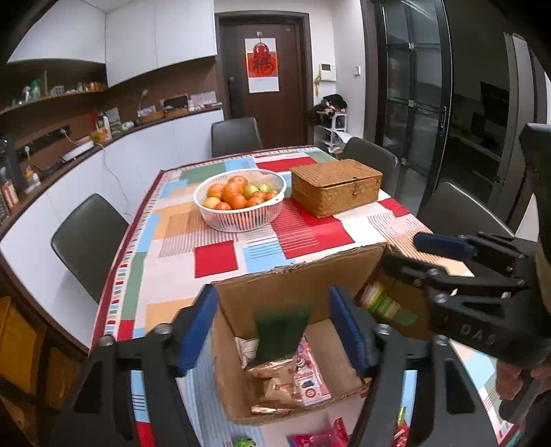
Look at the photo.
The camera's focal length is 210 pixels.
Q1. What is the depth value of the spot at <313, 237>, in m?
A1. 0.491 metres

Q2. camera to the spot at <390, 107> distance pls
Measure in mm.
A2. 1357 millimetres

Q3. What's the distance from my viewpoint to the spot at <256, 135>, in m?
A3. 1.520 metres

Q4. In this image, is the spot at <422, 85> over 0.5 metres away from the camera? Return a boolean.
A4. true

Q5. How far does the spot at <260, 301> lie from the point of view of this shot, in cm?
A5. 24.4 centimetres

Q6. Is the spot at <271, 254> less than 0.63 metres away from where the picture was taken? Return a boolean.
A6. true

